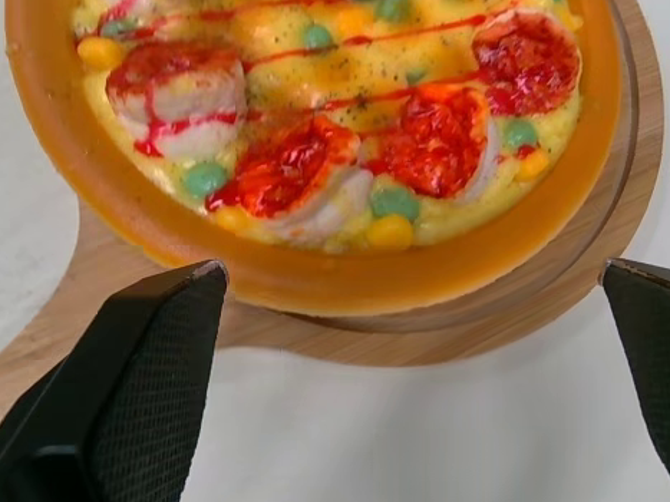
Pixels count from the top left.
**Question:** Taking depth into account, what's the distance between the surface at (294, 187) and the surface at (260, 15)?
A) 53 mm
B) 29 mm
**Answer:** A

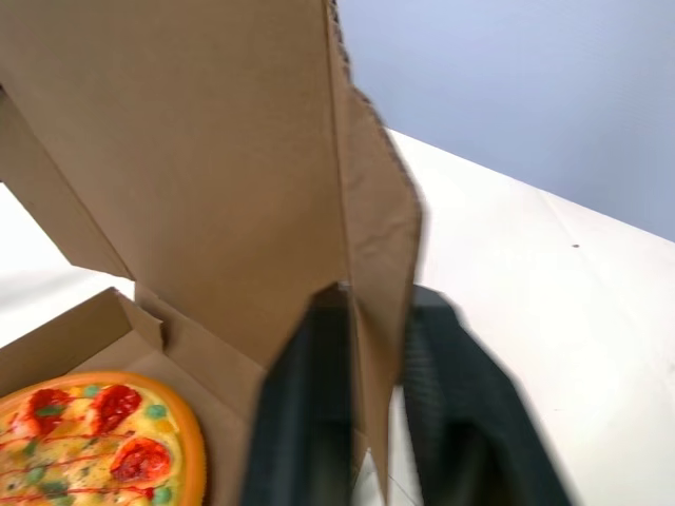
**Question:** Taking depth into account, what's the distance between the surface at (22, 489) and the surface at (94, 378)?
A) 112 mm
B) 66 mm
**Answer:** B

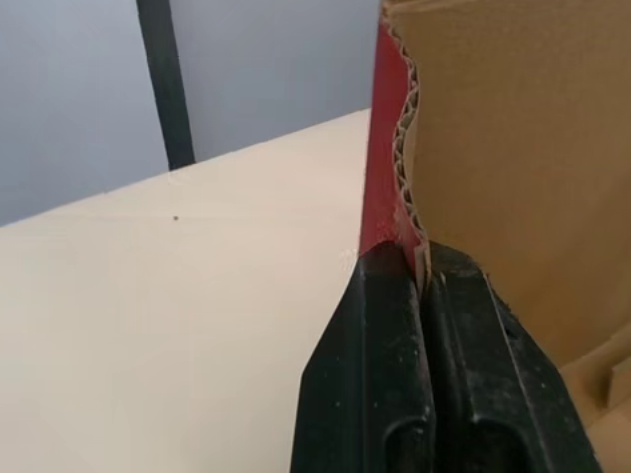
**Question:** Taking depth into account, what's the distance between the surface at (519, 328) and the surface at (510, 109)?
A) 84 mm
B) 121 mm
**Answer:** A

